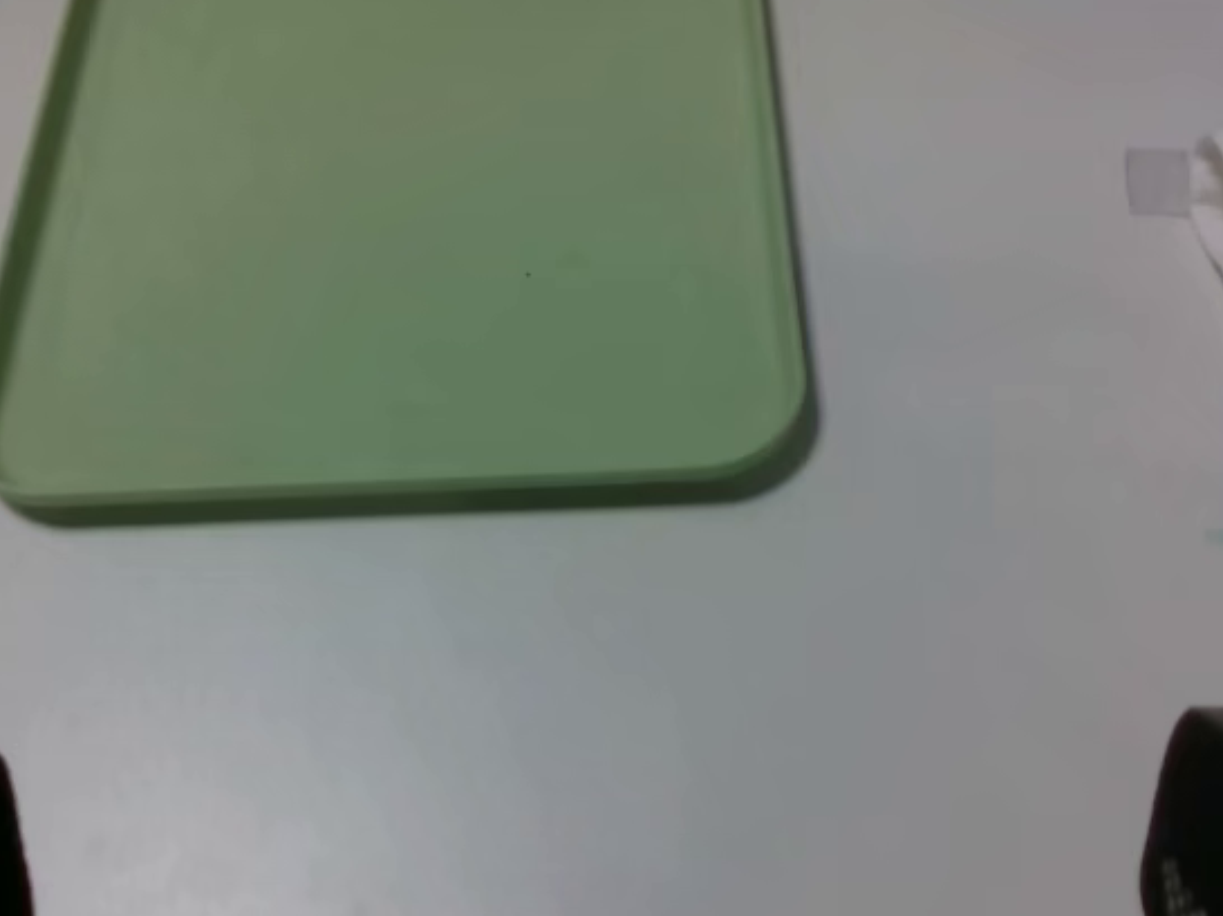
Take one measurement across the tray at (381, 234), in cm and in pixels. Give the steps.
True span ≈ 25.9 cm
Opposite edges: (10, 238), (789, 238)
Span in pixels = 789 - 10 = 779 px
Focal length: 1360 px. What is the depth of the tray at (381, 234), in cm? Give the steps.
Distance = focal length · true span / span in pixels = 1360 · 25.9 / 779 = 45.2 cm
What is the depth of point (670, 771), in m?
0.352
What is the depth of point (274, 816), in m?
0.354
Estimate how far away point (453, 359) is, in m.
0.426
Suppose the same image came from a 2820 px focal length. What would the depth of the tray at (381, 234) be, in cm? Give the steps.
Distance = focal length · true span / span in pixels = 2820 · 25.9 / 779 = 93.8 cm
